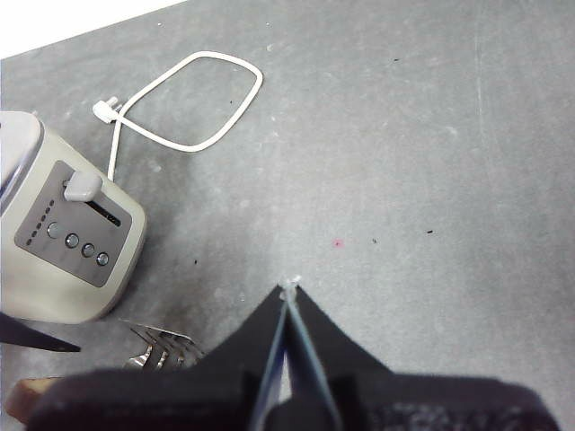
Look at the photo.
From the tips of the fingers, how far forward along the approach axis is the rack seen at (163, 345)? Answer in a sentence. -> The along-axis distance from the fingertips to the rack seen at (163, 345) works out to 214mm.
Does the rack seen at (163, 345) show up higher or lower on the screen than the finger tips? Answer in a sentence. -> In the picture, the rack seen at (163, 345) appears lower than the finger tips.
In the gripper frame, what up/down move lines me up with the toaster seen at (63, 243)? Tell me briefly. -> The gripper should go 81mm down.
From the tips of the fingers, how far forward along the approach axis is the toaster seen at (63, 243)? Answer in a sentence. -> The along-axis distance from the fingertips to the toaster seen at (63, 243) works out to 208mm.
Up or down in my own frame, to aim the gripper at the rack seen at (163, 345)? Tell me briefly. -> Shift down.
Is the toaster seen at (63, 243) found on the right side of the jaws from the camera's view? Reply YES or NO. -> NO
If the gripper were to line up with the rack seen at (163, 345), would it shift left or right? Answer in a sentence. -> With respect to the fingers, the rack seen at (163, 345) is located on the left.
